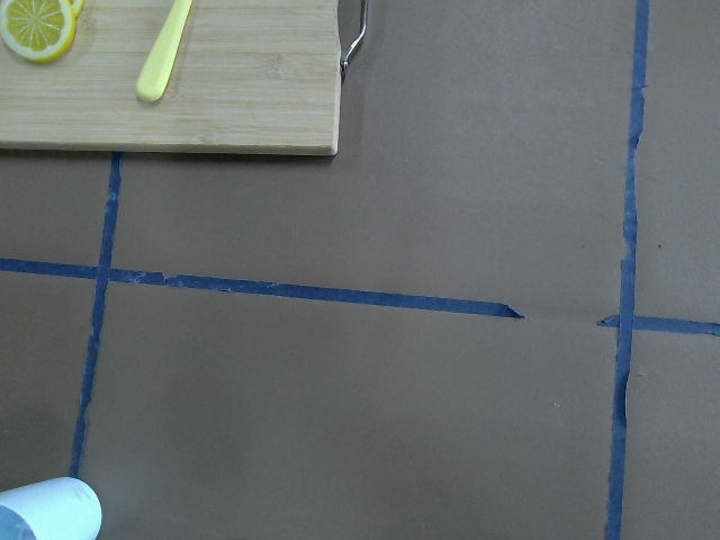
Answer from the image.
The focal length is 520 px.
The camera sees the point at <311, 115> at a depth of 39.2 cm.
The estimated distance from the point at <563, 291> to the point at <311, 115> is 22.9 cm.
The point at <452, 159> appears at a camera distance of 39.8 cm.
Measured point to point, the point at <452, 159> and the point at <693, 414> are 25.3 cm apart.
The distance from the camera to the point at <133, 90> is 40.2 cm.
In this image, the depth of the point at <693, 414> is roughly 37.1 cm.
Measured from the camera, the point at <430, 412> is 38.1 cm away.
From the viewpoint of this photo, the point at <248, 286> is 39.7 cm away.
